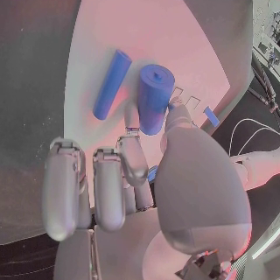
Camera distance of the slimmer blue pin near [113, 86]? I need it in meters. 0.086 meters
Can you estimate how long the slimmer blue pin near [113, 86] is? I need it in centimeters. 5.0 centimeters
